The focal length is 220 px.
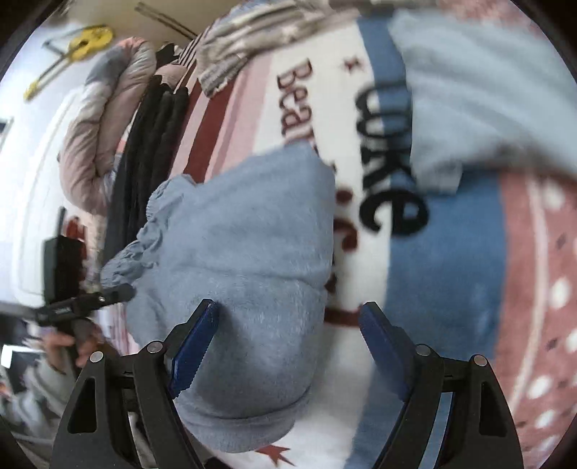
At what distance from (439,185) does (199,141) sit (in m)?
0.327

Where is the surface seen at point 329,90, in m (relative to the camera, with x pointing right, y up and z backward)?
(0.042, 0.155, -0.179)

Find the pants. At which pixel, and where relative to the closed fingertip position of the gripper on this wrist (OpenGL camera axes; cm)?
(245, 253), offset (-2.6, 3.2, -0.5)

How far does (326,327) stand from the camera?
144 mm

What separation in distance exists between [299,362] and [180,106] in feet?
1.671

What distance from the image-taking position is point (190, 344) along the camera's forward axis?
80 millimetres

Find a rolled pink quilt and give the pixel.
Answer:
[105,119]

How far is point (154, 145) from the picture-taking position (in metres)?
0.347

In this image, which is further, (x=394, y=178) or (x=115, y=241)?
(x=115, y=241)

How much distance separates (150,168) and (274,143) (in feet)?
0.908

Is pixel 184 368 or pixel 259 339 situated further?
pixel 259 339

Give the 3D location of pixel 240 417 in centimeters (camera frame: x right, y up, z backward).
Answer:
(-2.7, -9.9, -9.8)

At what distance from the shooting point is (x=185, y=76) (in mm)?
507

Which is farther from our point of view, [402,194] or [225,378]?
[402,194]

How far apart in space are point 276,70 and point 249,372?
0.331 m

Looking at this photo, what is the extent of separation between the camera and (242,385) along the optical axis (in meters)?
0.105

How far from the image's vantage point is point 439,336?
0.100m

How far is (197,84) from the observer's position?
1.320 feet

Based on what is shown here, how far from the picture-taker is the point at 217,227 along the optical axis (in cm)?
14.9
